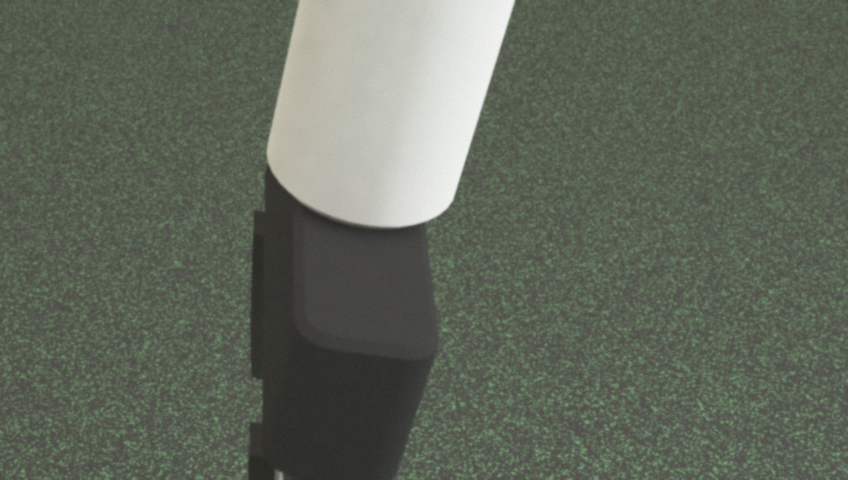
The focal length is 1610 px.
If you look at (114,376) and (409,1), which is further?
(114,376)

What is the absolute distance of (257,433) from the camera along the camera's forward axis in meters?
0.354

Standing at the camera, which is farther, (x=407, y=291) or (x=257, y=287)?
(x=257, y=287)

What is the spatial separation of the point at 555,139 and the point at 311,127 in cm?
145.1

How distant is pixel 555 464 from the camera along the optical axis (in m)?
1.135

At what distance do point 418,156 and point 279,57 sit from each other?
1752 mm

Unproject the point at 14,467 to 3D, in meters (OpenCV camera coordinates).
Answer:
(-0.287, 0.160, 1.130)

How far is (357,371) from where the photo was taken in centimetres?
31.8

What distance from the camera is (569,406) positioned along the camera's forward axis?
1.212m

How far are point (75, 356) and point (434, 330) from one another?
1.005 metres

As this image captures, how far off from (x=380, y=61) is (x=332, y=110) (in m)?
0.017

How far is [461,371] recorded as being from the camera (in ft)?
4.149

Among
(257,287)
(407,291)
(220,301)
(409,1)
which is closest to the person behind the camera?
(409,1)

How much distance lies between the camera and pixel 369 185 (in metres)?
0.335

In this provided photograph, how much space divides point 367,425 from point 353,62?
0.073 m

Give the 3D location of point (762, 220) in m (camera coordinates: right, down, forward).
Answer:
(0.327, -0.019, 1.555)

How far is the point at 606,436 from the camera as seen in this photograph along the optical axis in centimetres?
117.1

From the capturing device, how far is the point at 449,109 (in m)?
0.329

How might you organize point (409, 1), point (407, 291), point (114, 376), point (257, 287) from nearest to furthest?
point (409, 1), point (407, 291), point (257, 287), point (114, 376)

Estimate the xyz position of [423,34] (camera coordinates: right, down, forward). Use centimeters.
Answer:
(0.0, -4.0, 31.4)

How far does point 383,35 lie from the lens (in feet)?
1.033

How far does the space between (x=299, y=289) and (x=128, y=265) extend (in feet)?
3.785

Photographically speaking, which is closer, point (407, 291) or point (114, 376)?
point (407, 291)
